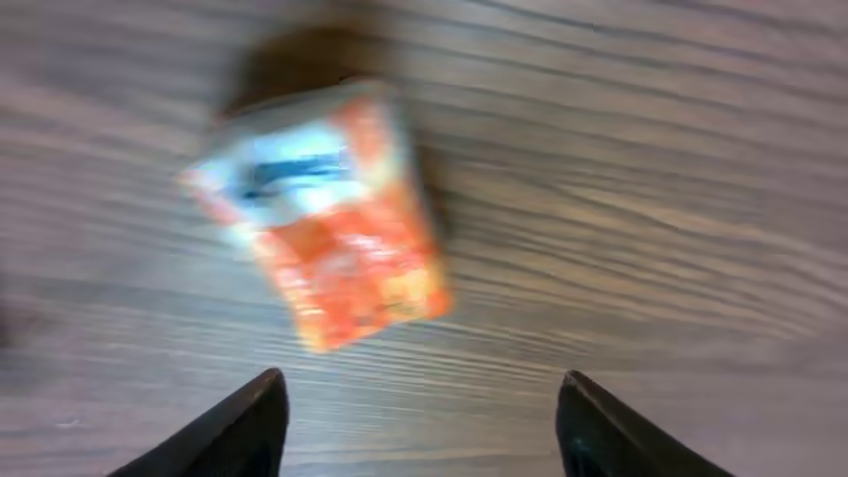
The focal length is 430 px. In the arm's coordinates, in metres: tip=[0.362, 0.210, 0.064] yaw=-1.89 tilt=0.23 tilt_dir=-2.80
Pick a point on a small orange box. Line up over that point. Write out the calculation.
Small orange box: at (333, 219)
Going straight down, the gripper lands at: (402, 283)
Gap right in the image: about -0.018 m
Gap up in the image: about 0.022 m
Image right, in the arm's axes = (cos(yaw), sin(yaw)) = (cos(-1.89), sin(-1.89)) = (-0.314, -0.949)
Image up, in the arm's axes = (-sin(yaw), cos(yaw)) = (0.949, -0.314)
Move = gap right * image right + gap up * image up = -0.018 * (-0.314, -0.949) + 0.022 * (0.949, -0.314) = (0.027, 0.010) m
New position = tip + move = (0.362, 0.210) + (0.027, 0.010) = (0.389, 0.220) m
Distance to move = sqrt(0.027^2 + 0.010^2) = 0.029 m
Lined up already (within 0.02 m)? 0.029 >= 0.02, so no
